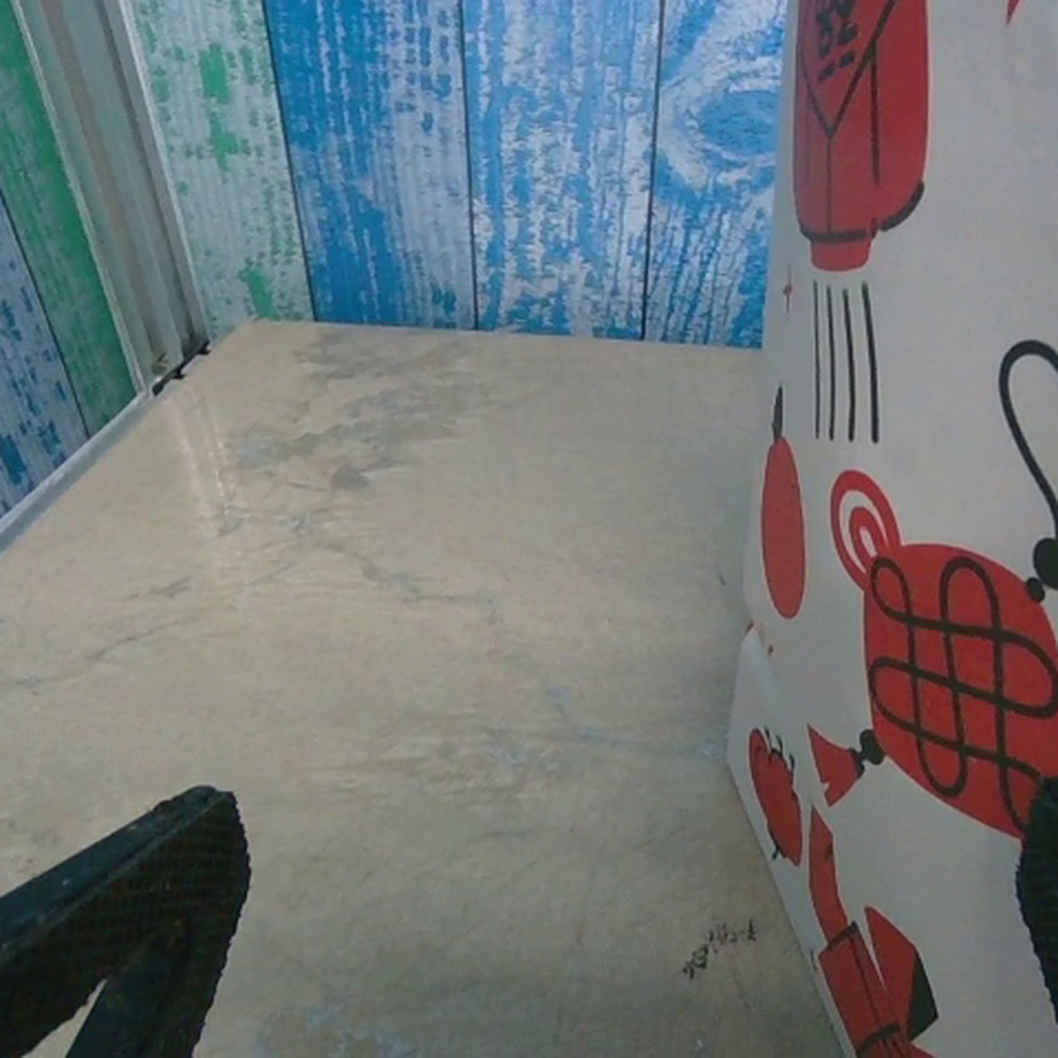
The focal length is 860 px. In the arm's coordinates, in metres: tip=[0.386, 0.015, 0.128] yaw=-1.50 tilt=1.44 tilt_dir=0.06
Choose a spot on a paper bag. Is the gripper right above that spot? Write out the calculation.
Paper bag: pixel (1021, 441)
Spot straight below the gripper: below the image
Offset right in the image ≈ 0.038 m
Offset up in the image ≈ 0.017 m
Image right, in the arm's axes = (cos(yaw), sin(yaw)) = (cos(-1.50), sin(-1.50)) = (0.071, -0.997)
Image up, in the arm's axes = (-sin(yaw), cos(yaw)) = (0.997, 0.071)
Move = offset right * image right + offset up * image up = 0.038 * (0.071, -0.997) + 0.017 * (0.997, 0.071) = (0.020, -0.037) m
Target = tip + move = (0.386, 0.015) + (0.020, -0.037) = (0.406, -0.022) m
Length of the move = sqrt(0.020^2 + (-0.037)^2) = 0.042 m
Lined up (within 0.02 m)? 0.042 >= 0.02, so no
